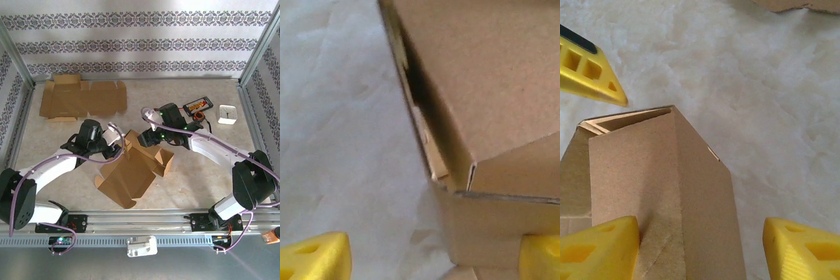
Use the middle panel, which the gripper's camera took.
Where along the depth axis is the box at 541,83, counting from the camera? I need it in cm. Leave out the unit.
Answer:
7.6
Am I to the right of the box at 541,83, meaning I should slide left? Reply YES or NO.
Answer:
NO
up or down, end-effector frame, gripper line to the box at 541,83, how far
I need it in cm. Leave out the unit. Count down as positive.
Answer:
-4.8
